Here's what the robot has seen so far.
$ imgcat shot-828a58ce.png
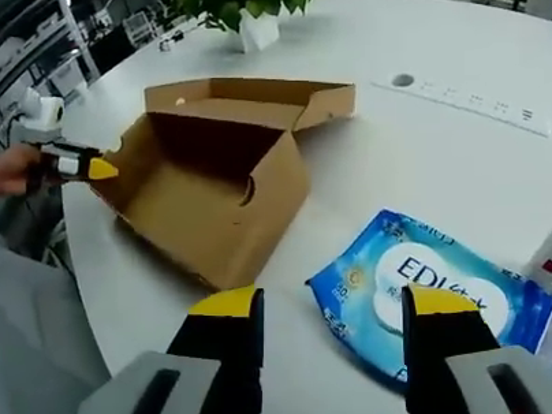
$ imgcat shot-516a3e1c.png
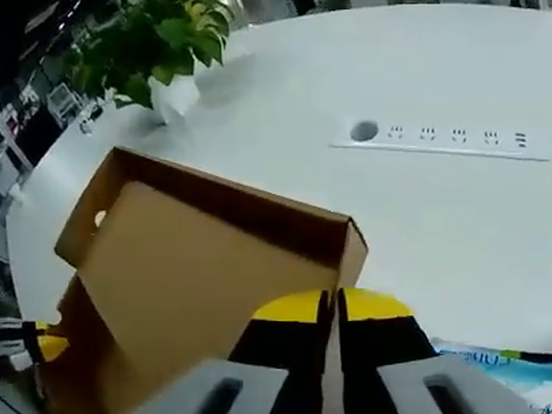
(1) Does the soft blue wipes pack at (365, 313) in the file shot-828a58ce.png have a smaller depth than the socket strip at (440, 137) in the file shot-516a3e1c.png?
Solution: Yes
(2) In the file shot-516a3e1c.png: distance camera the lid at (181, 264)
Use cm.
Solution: About 21.6 cm
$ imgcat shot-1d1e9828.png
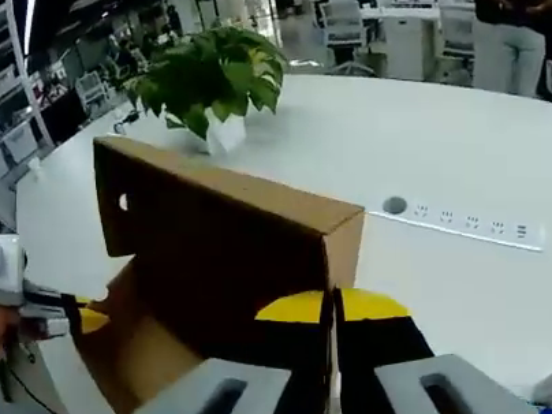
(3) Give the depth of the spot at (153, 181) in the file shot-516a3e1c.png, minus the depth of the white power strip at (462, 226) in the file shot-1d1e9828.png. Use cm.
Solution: -7.8 cm
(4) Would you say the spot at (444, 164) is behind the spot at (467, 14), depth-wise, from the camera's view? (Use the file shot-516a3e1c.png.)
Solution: No
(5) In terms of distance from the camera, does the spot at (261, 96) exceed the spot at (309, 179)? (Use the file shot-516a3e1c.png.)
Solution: Yes
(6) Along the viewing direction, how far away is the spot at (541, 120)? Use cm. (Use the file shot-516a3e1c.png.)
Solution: About 24.2 cm
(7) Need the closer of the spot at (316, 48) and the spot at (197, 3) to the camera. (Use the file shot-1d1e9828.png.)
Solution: The spot at (316, 48)
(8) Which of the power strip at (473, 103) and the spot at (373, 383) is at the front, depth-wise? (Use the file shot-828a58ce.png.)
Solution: The spot at (373, 383)
